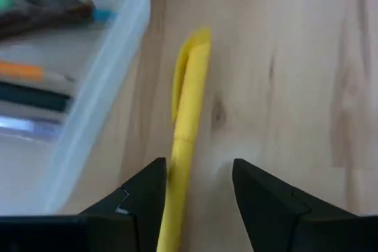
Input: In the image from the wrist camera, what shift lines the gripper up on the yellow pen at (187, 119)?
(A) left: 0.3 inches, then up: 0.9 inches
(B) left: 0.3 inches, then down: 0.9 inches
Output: A
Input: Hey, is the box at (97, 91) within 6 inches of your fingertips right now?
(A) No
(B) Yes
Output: B
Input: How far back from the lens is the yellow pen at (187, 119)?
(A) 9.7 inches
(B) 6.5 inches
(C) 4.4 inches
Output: C
